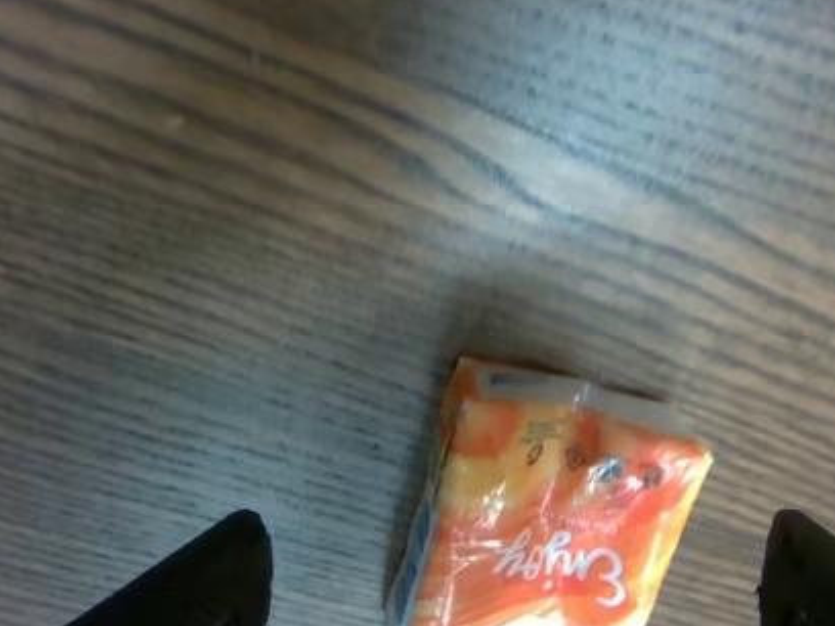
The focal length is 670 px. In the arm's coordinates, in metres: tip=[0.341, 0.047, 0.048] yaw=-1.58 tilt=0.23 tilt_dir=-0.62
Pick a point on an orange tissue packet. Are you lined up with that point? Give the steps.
Orange tissue packet: at (567, 473)
Where the gripper would land: (479, 444)
Offset right in the image ≈ 0.017 m
Offset up in the image ≈ -0.007 m
Image right, in the arm's axes = (cos(yaw), sin(yaw)) = (cos(-1.58), sin(-1.58)) = (-0.009, -1.000)
Image up, in the arm's axes = (-sin(yaw), cos(yaw)) = (1.000, -0.009)
Move = offset right × image right + offset up × image up = 0.017 × (-0.009, -1.000) + (-0.007) × (1.000, -0.009) = (-0.007, -0.017) m
Goal = tip + move = (0.341, 0.047) + (-0.007, -0.017) = (0.334, 0.030) m
Distance to move = √((-0.007)² + (-0.017)²) = 0.018 m
Lined up (within 0.02 m)? 0.018 < 0.02, so yes
